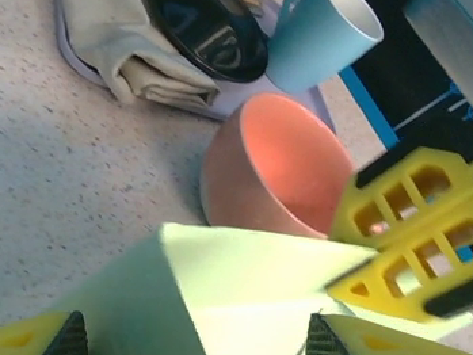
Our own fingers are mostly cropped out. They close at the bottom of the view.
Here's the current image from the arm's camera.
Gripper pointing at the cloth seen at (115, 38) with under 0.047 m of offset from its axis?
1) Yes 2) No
2)
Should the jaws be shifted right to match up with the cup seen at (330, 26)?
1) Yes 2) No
1)
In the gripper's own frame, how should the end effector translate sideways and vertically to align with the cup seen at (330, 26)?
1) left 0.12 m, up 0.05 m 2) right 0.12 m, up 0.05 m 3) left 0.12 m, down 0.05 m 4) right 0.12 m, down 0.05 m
4)
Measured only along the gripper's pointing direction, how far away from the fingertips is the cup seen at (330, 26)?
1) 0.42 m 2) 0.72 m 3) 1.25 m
1)
